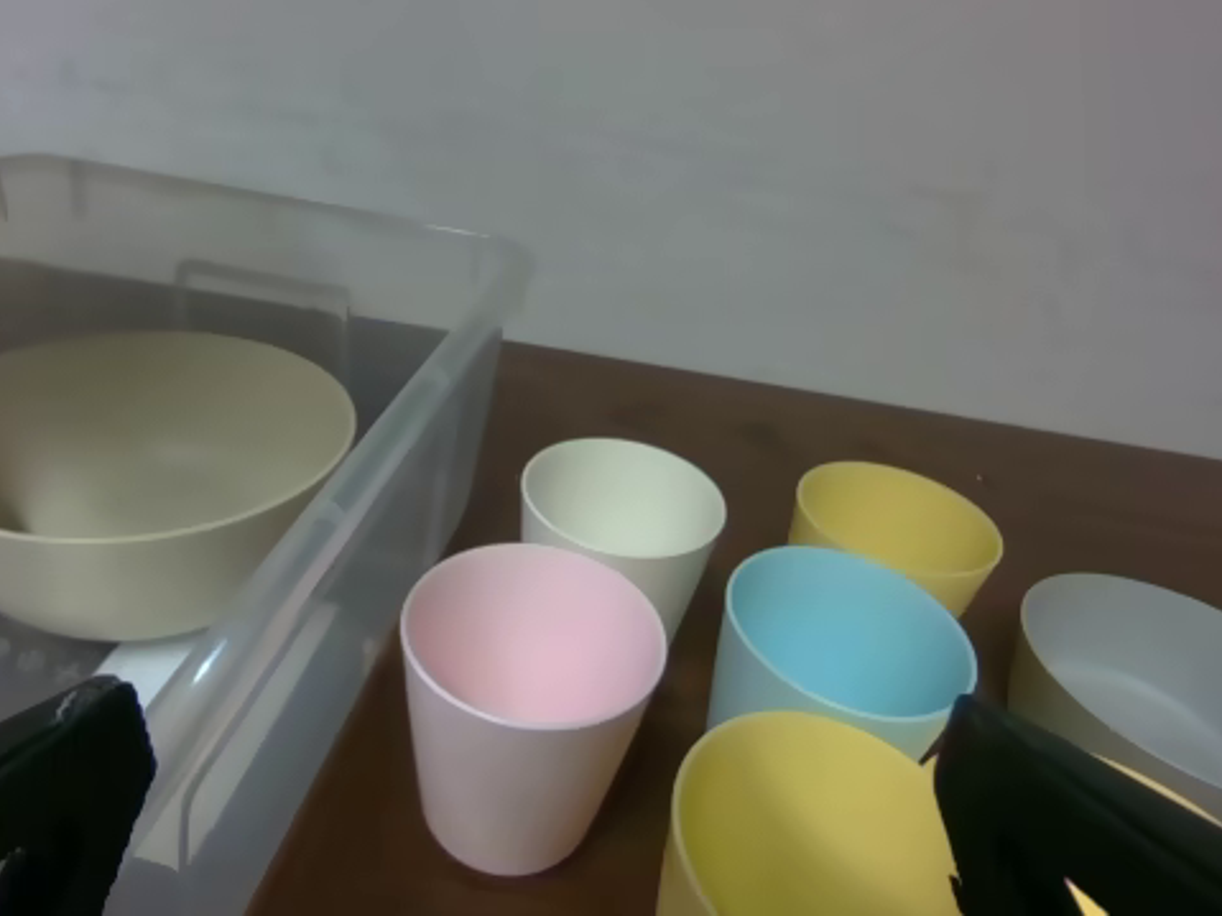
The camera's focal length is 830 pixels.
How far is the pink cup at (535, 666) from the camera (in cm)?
25.9
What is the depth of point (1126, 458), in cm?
58.0
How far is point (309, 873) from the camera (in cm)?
25.6
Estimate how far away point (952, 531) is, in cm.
33.6
